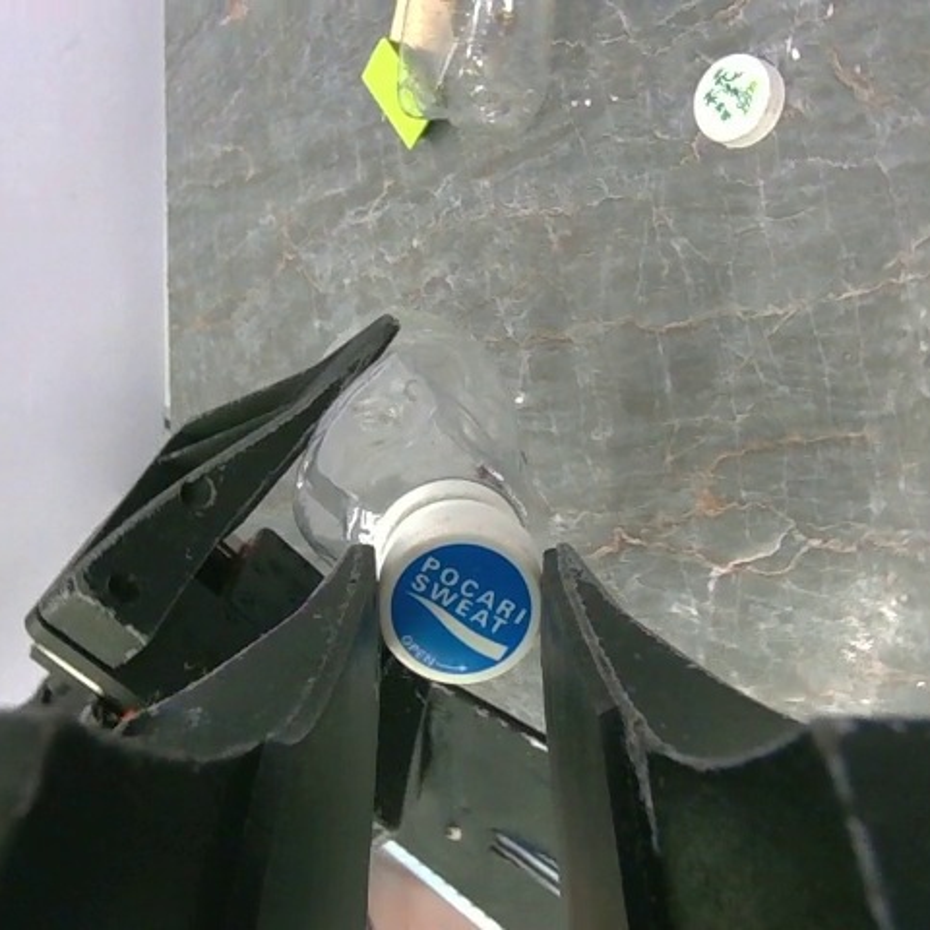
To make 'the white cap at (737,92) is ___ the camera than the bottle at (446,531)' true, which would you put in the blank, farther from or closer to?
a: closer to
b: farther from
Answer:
b
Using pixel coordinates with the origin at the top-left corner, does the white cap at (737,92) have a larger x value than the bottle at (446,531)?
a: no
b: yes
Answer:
b
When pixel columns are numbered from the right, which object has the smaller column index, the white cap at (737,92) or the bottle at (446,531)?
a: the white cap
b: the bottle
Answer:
a
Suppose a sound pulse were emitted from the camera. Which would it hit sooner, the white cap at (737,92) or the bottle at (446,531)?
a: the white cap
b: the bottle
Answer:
b
